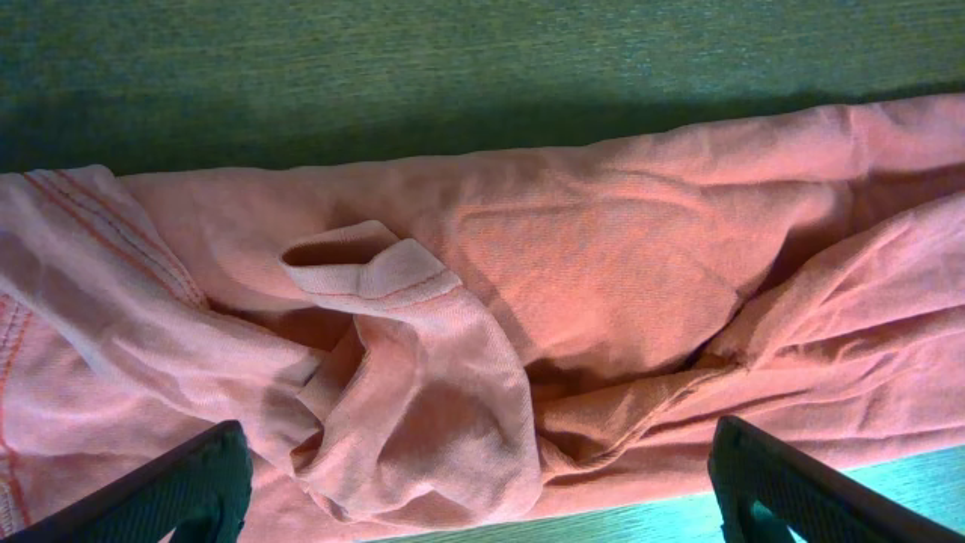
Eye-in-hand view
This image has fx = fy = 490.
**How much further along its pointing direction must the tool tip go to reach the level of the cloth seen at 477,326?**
The forward distance from the fingertips along the tool axis to the cloth seen at 477,326 is 2.0 in.

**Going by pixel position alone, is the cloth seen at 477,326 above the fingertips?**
Yes.

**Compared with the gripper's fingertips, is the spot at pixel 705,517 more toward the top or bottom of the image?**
The spot at pixel 705,517 is nearer the bottom of the image than the gripper's fingertips.

